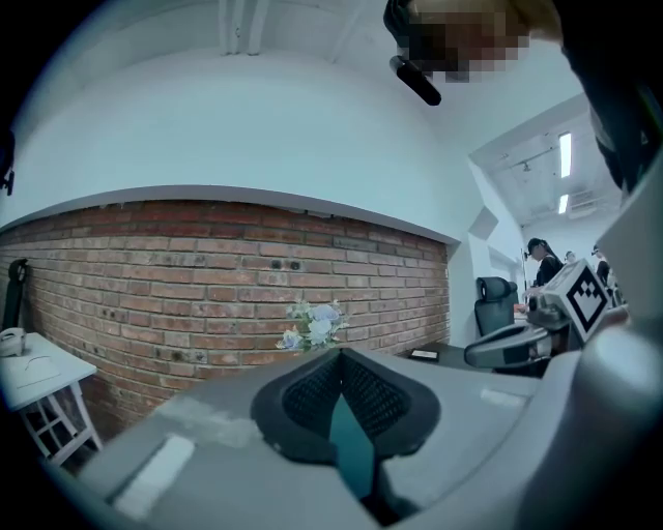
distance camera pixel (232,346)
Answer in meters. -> 0.46
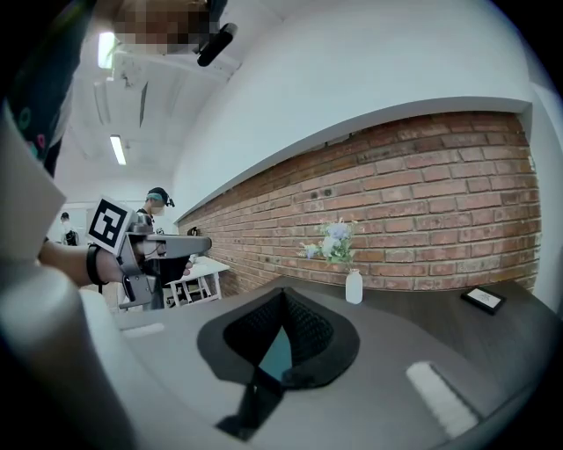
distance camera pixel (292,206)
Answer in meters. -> 0.71
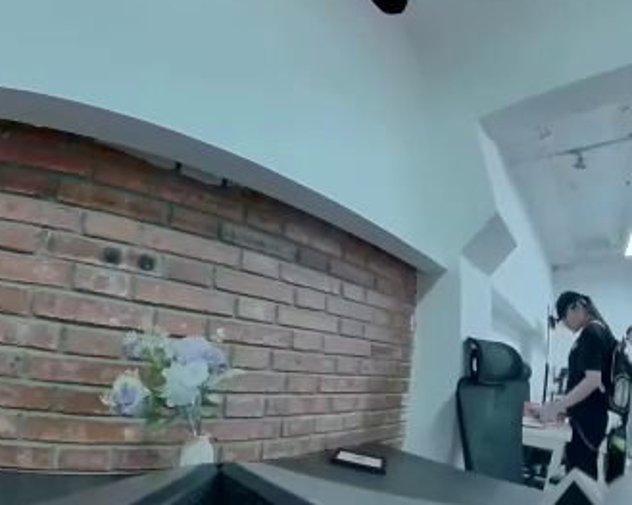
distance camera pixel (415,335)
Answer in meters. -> 1.19
